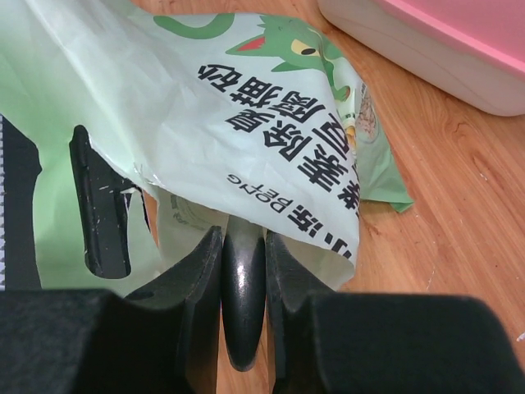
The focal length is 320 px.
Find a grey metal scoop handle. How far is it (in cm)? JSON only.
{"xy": [243, 277], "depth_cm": 11.5}
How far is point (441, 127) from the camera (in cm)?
37.1
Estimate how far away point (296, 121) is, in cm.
18.6
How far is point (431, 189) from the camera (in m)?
0.335
